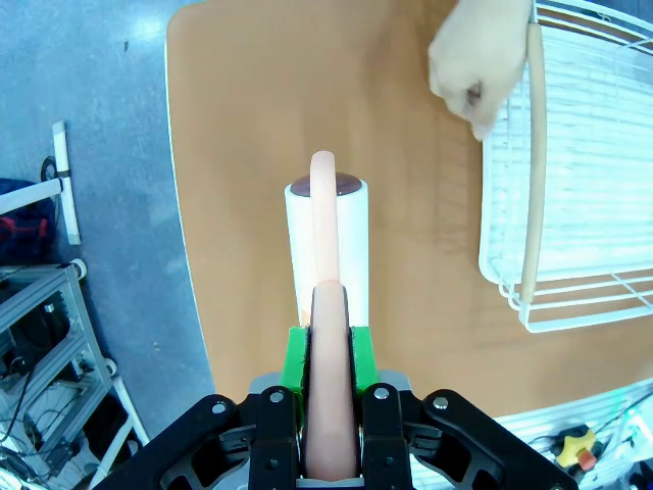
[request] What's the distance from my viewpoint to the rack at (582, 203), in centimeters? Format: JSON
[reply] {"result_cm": 39.9}
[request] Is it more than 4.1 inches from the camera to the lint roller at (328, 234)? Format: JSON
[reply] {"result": true}
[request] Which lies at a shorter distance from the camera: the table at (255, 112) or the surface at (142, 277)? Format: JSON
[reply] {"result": "table at (255, 112)"}
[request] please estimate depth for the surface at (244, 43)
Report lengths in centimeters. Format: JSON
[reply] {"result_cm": 35.9}
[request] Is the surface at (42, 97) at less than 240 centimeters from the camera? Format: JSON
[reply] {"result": true}
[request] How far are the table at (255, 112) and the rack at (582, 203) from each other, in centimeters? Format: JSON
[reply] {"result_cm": 42.1}
